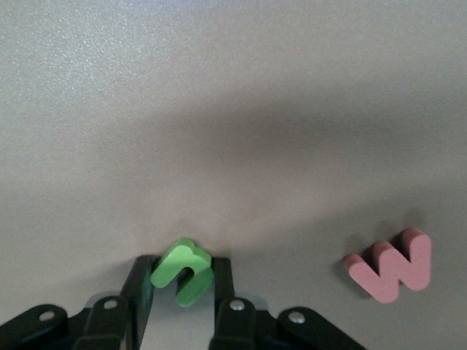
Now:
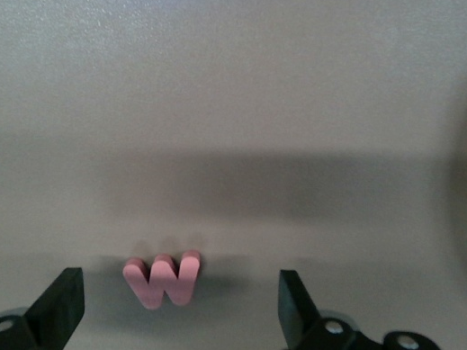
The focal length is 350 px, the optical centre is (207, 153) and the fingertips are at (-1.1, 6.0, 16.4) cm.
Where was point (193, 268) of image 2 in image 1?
[424, 246]
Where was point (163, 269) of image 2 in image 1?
[392, 257]
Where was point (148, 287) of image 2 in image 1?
[380, 281]
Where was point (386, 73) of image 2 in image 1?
out of view
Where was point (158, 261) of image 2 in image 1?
[384, 250]
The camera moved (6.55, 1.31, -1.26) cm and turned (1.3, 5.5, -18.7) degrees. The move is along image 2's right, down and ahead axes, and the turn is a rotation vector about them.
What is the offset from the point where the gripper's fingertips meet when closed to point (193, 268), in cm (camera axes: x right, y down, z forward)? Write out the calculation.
Same point in image 1: (424, 246)
Lens distortion: small
Without the rotation = (424, 246) rotated by (-1.3, -5.5, 18.7) degrees = (342, 307)
Parallax in x = 342 - 193 = 149 px
Pixels from centre = 342 - 207 = 135 px
Depth = (focal length * move right - pixels from centre * move ahead) / parallax = (350 * 6.55 - 135 * (-1.26)) / 149 = (2292.5 - (-170.1)) / 149 = 2462.6 / 149 = 16.5 cm
Right of the camera = (x - centre x) * depth / focal length = (193 - 207) * 16.5 / 350 = -0.7 cm
Down from the camera = (y - centre y) * depth / focal length = (268 - 153) * 16.5 / 350 = 5.4 cm
From the fingertips = (right, down, depth) - fingertips = (-0.7, 5.4, 16.5) - (-1.1, 6.0, 16.4) = (0.4, -0.6, 0.1) cm
Would the fingertips close on that exact spot? yes
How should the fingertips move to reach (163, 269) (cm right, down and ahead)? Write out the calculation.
Same point in image 1: (392, 257)
Lens distortion: small
Without the rotation = (392, 257) rotated by (-1.3, -5.5, 18.7) degrees = (311, 308)
Parallax in x = 311 - 163 = 148 px
Pixels from centre = 311 - 207 = 104 px
Depth = (focal length * move right - pixels from centre * move ahead) / parallax = (350 * 6.55 - 104 * (-1.26)) / 148 = (2292.5 - (-131.04)) / 148 = 2423.54 / 148 = 16.4 cm
Right of the camera = (x - centre x) * depth / focal length = (163 - 207) * 16.4 / 350 = -2.1 cm
Down from the camera = (y - centre y) * depth / focal length = (269 - 153) * 16.4 / 350 = 5.4 cm
From the fingertips = (right, down, depth) - fingertips = (-2.1, 5.4, 16.4) - (-1.1, 6.0, 16.4) = (-1.0, -0.6, 0.0) cm
Would the fingertips close on that exact spot? yes
